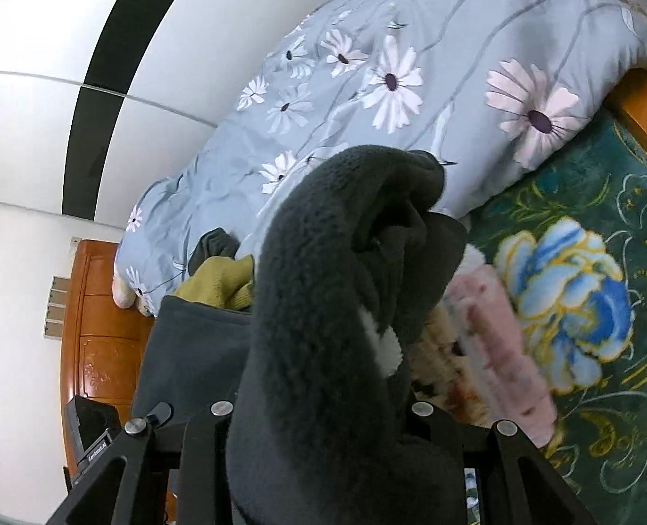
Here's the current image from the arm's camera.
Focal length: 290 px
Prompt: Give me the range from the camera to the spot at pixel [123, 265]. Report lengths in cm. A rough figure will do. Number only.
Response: 115

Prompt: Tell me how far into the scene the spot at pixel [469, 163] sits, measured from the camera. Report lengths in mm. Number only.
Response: 269

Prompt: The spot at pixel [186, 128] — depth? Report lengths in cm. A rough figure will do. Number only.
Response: 142

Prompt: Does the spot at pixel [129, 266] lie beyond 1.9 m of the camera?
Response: Nope

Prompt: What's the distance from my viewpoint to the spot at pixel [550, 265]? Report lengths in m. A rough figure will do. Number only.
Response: 0.25

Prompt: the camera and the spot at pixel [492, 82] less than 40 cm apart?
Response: Yep

